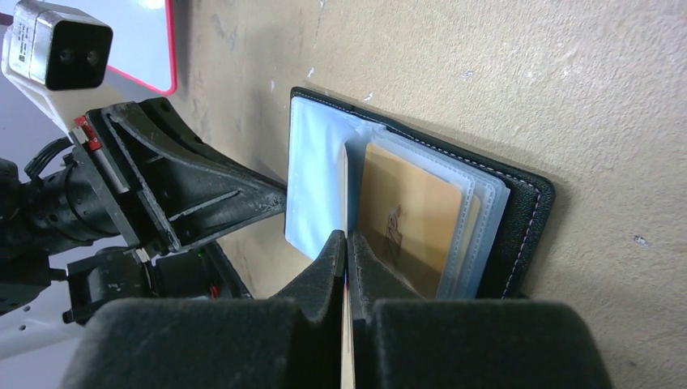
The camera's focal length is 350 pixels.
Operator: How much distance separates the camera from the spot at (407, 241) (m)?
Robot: 0.150 m
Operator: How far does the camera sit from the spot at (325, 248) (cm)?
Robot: 12.0 cm
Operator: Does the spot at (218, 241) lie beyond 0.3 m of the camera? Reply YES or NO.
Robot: YES
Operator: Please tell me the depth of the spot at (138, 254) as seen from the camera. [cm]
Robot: 21.9 cm
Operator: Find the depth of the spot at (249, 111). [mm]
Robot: 293 mm
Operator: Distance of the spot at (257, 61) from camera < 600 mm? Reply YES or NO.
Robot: YES
